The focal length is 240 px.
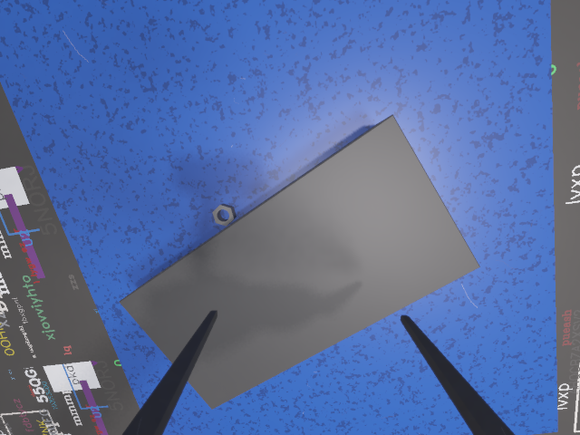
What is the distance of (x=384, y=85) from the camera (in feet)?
0.578

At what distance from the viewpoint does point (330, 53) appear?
17.4 centimetres

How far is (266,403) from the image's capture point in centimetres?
24.2

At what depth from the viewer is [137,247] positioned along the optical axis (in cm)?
21.5

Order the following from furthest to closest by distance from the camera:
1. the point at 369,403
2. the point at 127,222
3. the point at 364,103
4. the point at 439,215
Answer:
the point at 369,403 > the point at 127,222 > the point at 364,103 > the point at 439,215

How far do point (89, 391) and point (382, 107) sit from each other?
39.9cm

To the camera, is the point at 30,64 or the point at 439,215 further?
the point at 30,64

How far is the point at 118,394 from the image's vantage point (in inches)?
9.89

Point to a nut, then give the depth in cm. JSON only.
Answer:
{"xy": [218, 215], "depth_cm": 19.9}

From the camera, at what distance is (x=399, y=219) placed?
159mm

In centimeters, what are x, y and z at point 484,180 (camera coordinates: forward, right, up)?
(18.6, 15.3, 2.9)

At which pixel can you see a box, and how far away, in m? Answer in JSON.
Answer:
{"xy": [307, 266], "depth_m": 0.170}

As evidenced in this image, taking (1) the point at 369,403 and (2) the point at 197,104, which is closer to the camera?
(2) the point at 197,104

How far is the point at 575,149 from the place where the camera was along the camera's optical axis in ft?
0.583

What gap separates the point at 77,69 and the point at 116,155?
0.069m

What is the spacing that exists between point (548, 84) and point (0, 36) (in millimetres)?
415

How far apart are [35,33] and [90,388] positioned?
1.088ft

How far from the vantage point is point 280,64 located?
177mm

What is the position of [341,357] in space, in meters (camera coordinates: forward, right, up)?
(0.226, 0.049, -0.134)
